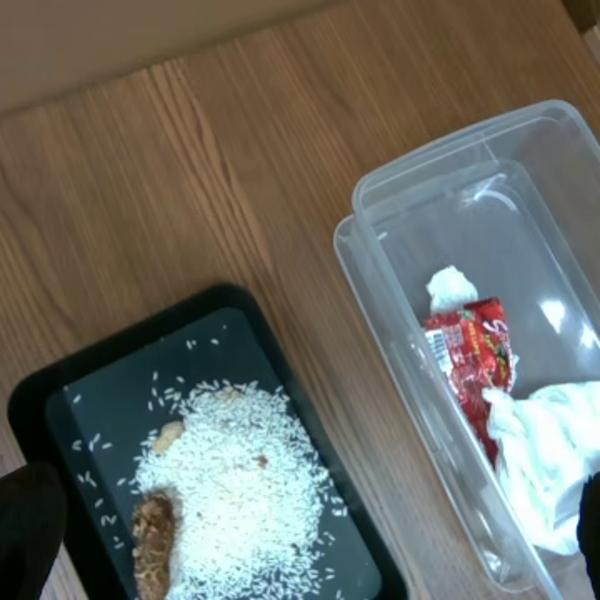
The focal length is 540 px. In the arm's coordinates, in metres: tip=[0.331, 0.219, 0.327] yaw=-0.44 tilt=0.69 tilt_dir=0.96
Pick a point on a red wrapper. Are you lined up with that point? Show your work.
Red wrapper: at (469, 330)
Where the gripper would land, going straight down: (260, 440)
Offset right in the picture ≈ 0.152 m
Offset up in the picture ≈ 0.083 m
Picture right, in the arm's axes = (cos(yaw), sin(yaw)) = (cos(-0.44), sin(-0.44)) = (0.905, -0.426)
Picture up, in the arm's axes = (-sin(yaw), cos(yaw)) = (0.426, 0.905)
Move = offset right × picture right + offset up × picture up = 0.152 × (0.905, -0.426) + 0.083 × (0.426, 0.905) = (0.173, 0.010) m
New position = tip + move = (0.331, 0.219) + (0.173, 0.010) = (0.504, 0.229) m
Length of the move = √(0.173² + 0.010²) = 0.173 m
Lined up (within 0.02 m)? 0.173 ≥ 0.02, so no
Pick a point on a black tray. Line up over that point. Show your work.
Black tray: at (84, 399)
Where the gripper would land, going straight down: (260, 440)
Offset right in the picture ≈ -0.131 m
Offset up in the picture ≈ 0.028 m
Picture right, in the arm's axes = (cos(yaw), sin(yaw)) = (cos(-0.44), sin(-0.44)) = (0.905, -0.426)
Picture up, in the arm's axes = (-sin(yaw), cos(yaw)) = (0.426, 0.905)
Move = offset right × picture right + offset up × picture up = -0.131 × (0.905, -0.426) + 0.028 × (0.426, 0.905) = (-0.107, 0.081) m
New position = tip + move = (0.331, 0.219) + (-0.107, 0.081) = (0.224, 0.300) m
Length of the move = √((-0.107)² + 0.081²) = 0.134 m
Lined up already (within 0.02 m)? 0.134 ≥ 0.02, so no
